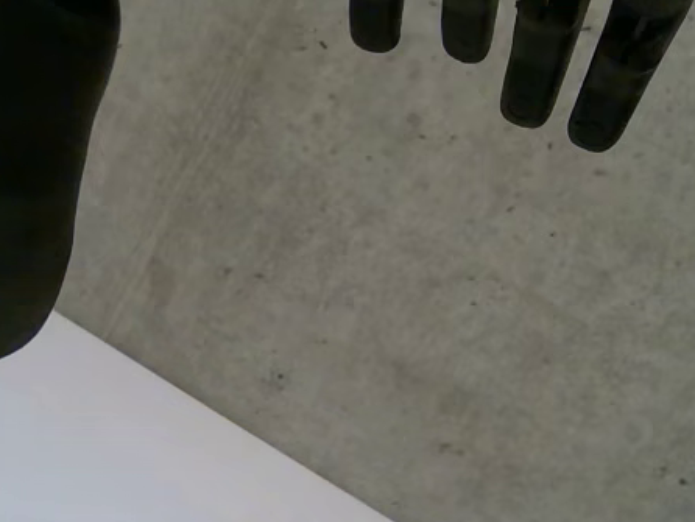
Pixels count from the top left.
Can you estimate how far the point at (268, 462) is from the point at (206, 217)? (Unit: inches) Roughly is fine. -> They're about 11 in apart.
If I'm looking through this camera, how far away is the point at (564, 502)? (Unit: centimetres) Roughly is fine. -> About 66 cm.
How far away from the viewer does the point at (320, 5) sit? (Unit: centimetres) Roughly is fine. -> That's 66 cm.
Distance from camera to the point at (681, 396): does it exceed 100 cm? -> No.
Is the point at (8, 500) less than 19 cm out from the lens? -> No.
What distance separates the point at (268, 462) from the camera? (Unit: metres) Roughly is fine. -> 0.67 m from the camera.
